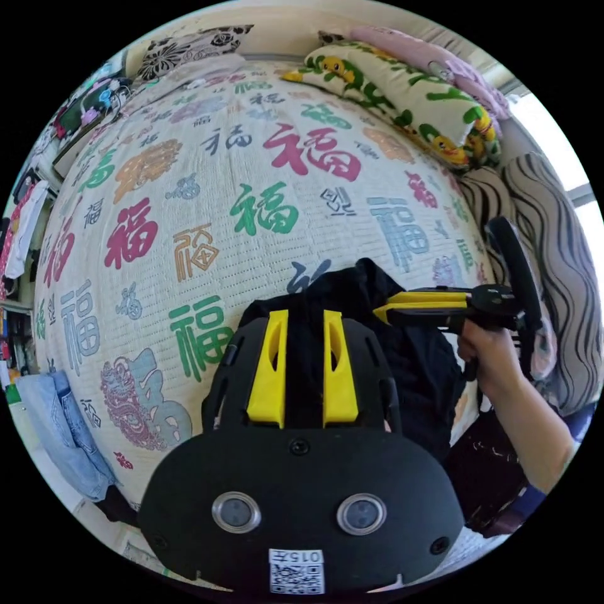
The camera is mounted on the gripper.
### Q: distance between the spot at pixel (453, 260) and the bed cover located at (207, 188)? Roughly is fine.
0.60 metres.

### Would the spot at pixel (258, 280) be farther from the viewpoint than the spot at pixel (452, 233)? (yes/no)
No.

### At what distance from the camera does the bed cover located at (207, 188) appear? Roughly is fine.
0.25 metres.

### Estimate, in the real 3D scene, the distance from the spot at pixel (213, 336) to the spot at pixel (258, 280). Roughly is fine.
0.10 metres.

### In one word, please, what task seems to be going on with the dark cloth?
Folding

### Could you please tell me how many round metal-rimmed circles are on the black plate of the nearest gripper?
Two circles

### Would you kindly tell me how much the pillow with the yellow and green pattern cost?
Sorry, the photo can't show that.

